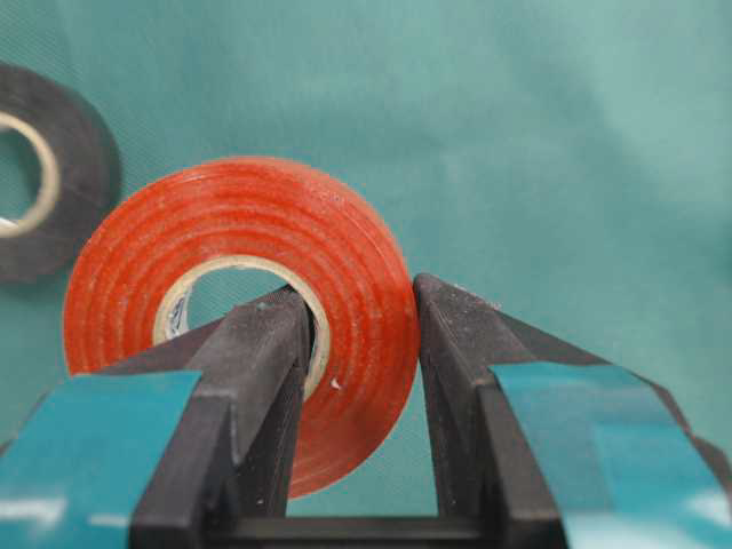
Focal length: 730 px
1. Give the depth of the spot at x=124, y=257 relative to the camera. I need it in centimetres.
13.5cm
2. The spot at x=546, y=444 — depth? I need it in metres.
0.078m
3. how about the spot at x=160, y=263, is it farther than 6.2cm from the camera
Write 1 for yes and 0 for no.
1
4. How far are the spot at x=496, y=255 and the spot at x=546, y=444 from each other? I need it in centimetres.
18.7cm
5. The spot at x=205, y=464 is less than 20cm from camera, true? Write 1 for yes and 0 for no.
1
